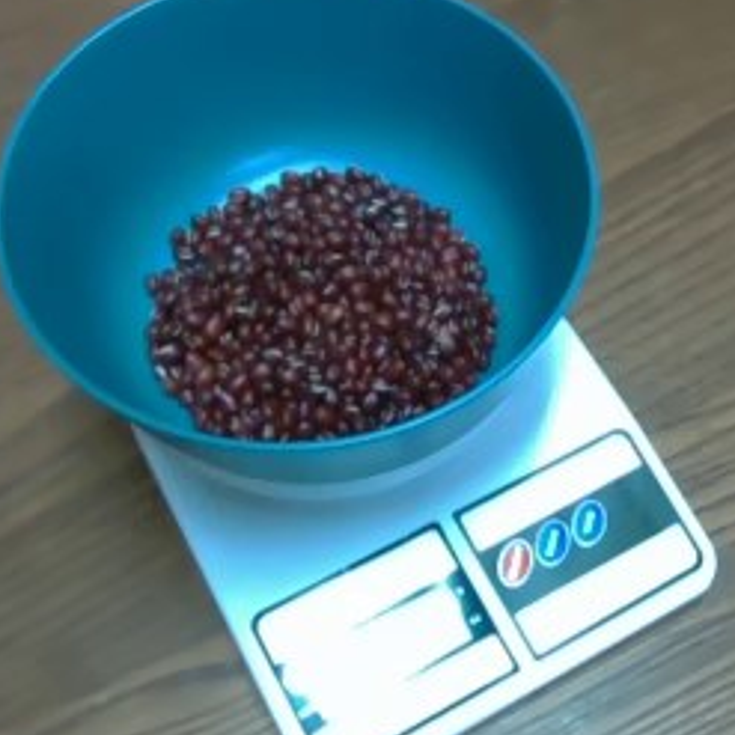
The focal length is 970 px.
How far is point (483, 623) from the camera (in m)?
0.312
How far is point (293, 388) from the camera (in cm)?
30.2
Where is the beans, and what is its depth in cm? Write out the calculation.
Position in the image: (319, 299)
Edge pixels: (154, 361), (478, 252)
Apparent size = √((478 - 154)² + (361 - 252)²) = 342 px
Actual size ≈ 11.4 cm
Depth = focal length × actual size / apparent size = 970 × 11.4 / 342 = 32.3 cm
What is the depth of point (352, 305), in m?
0.314
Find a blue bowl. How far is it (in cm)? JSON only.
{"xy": [498, 135], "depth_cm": 32.2}
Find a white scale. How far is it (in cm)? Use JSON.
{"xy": [453, 593], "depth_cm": 31.3}
